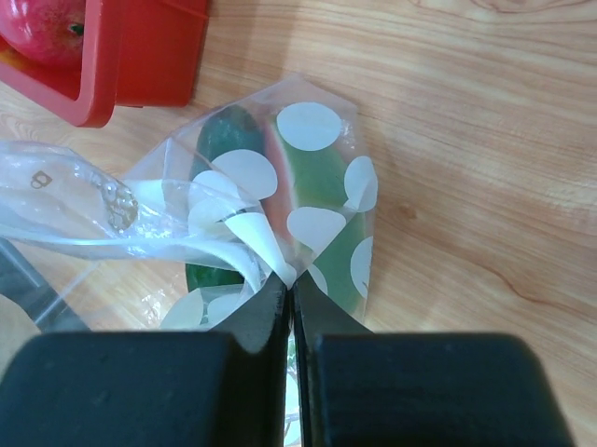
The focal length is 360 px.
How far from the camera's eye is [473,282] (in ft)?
0.537

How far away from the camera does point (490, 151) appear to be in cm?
15.3

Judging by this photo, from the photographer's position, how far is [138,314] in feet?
1.087

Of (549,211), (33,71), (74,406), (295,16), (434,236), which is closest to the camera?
(74,406)

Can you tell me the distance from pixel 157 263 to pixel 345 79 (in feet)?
0.695

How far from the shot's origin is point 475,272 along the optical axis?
0.533ft

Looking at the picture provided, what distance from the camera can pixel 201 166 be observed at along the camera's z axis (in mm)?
162

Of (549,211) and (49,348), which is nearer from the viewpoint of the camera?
(49,348)

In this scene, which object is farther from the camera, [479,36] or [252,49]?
[252,49]

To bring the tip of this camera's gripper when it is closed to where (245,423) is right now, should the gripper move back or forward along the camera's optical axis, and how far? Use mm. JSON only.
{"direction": "back", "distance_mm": 102}

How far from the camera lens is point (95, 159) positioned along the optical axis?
33.6cm

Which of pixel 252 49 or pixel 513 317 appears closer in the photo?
pixel 513 317

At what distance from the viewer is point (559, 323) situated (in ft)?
0.482

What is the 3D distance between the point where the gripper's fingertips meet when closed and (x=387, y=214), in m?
0.063

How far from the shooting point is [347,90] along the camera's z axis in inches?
7.29

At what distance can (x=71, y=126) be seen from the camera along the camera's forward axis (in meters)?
0.353

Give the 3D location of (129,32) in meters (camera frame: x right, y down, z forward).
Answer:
(-0.086, -0.099, 0.186)

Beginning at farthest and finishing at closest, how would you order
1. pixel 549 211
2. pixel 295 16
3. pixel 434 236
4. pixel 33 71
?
pixel 33 71 → pixel 295 16 → pixel 434 236 → pixel 549 211

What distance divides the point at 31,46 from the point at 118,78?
9.3cm

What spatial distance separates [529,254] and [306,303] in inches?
4.27

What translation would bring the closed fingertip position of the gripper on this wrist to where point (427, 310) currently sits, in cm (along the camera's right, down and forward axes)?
(6.7, 2.3, 2.8)

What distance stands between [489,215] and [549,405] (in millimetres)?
143

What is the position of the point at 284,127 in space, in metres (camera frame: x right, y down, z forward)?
(-0.005, -0.046, 0.175)

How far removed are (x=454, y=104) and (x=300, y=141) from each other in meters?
0.070

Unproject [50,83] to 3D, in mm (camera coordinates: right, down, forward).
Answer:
(-146, -83, 214)

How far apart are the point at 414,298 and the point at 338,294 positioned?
0.154 feet

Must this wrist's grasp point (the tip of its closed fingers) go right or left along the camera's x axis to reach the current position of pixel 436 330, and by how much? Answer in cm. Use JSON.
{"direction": "right", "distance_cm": 7.1}
